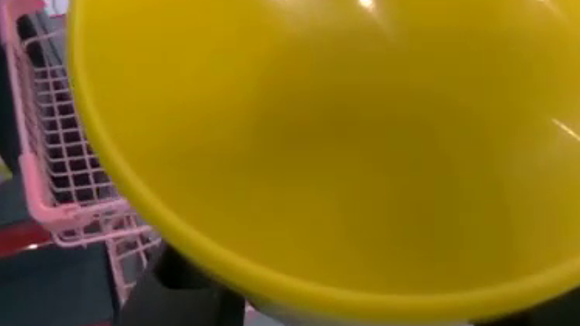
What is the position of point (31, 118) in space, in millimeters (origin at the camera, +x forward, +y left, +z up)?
(565, 280, 48)

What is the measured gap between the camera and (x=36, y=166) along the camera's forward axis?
514 millimetres

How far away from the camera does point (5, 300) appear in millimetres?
1017

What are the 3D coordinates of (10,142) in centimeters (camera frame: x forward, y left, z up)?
(74.1, 39.7, 2.9)

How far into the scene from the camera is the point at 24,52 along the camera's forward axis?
62.1 cm

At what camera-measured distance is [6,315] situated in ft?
3.302

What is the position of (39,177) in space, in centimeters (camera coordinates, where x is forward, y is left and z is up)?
(51.2, 24.6, -1.5)

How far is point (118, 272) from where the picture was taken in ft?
3.456

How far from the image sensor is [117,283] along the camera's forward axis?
104.5 cm

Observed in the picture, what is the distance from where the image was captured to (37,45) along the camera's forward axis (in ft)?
2.200

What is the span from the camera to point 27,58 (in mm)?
616

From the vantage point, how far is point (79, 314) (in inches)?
40.25
